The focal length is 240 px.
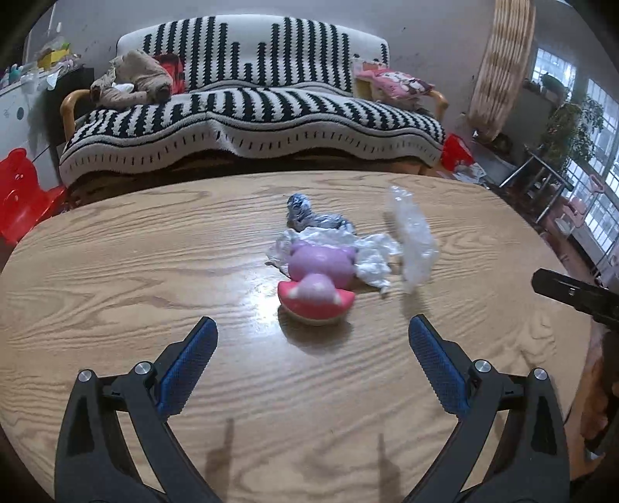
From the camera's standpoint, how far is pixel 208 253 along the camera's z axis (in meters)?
0.230

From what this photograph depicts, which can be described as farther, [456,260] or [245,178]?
[245,178]

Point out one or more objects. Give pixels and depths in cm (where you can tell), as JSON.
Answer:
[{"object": "stuffed toy", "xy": [132, 79]}, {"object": "grey crumpled wad", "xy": [306, 215], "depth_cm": 24.9}, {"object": "clear plastic bag", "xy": [414, 240]}, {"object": "oval wooden table", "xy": [116, 294], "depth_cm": 17.3}, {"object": "pink cushion", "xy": [395, 81], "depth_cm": 89.4}]

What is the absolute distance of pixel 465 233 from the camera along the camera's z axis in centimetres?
33.1

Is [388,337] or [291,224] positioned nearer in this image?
[388,337]

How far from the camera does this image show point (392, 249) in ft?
0.794

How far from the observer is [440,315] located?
213mm

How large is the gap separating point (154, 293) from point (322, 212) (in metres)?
0.221

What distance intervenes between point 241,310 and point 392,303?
14.1cm

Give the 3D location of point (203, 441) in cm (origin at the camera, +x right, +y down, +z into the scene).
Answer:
(-7.3, 13.0, 11.0)

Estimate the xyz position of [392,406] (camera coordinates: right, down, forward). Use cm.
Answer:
(6.3, 12.0, 14.6)

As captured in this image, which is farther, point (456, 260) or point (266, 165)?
point (266, 165)

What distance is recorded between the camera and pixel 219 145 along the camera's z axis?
0.629 meters

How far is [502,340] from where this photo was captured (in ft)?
0.636

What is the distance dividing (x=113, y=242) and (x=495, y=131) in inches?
108.85

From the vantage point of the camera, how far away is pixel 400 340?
190 millimetres

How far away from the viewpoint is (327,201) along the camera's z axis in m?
0.326

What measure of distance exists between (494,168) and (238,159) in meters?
2.529
